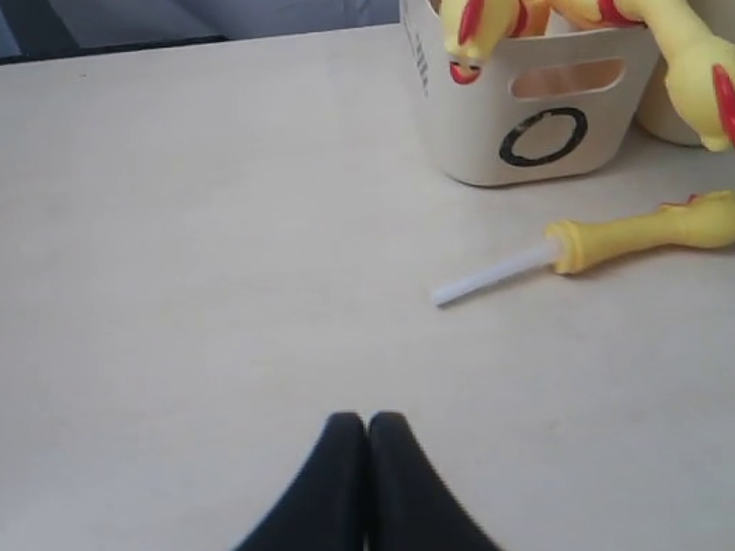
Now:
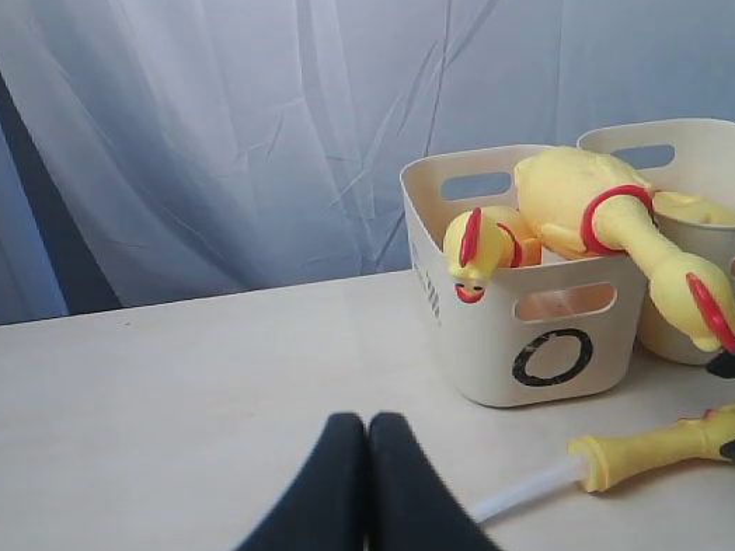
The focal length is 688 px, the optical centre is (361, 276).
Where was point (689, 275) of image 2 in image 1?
[716, 67]
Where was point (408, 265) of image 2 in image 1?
[396, 18]
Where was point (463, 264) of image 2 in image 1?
[462, 41]
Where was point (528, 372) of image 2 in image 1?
[515, 152]
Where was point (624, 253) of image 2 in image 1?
[643, 25]
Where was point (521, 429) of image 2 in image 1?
[502, 210]
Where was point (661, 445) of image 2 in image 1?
[641, 231]
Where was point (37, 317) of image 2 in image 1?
out of view
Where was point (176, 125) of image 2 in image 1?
out of view
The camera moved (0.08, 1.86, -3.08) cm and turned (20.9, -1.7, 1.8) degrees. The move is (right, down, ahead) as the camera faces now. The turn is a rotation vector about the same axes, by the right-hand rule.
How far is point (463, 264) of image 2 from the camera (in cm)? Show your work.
Match in image 1: (462, 41)
Lens distortion: small
Without the rotation = (462, 41) rotated by (-20.9, 1.7, -1.8) degrees = (474, 297)
Shift in y = 297 - 264 = 33 px
Pixels from centre = 297 - 276 = 21 px
Depth = (focal length · move down - pixels from centre · move ahead) / shift = (688 · 1.86 - 21 · (-3.08)) / 33 = (1279.68 - (-64.68)) / 33 = 1344.36 / 33 = 40.7 cm
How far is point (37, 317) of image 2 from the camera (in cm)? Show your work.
Match in image 1: out of view, so can't triangulate
Estimated depth ≈ 113.7 cm
